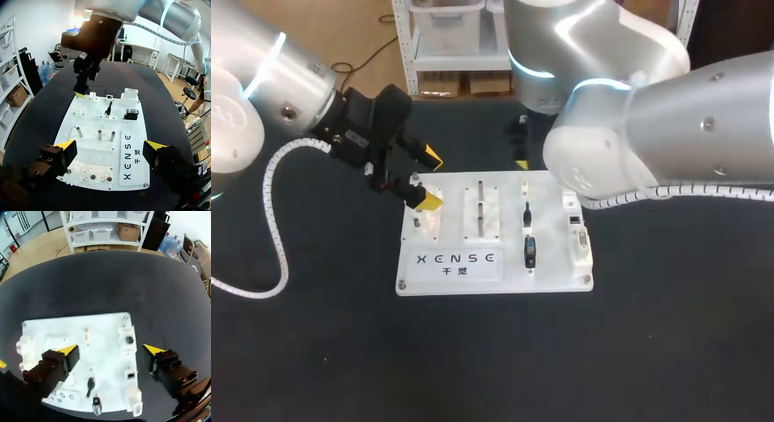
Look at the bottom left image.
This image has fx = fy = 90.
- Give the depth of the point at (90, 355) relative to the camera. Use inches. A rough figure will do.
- 7 inches.
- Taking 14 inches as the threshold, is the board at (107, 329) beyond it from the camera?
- No.
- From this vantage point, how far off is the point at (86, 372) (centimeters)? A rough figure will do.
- 17 centimeters.
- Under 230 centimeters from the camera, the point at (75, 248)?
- Yes.
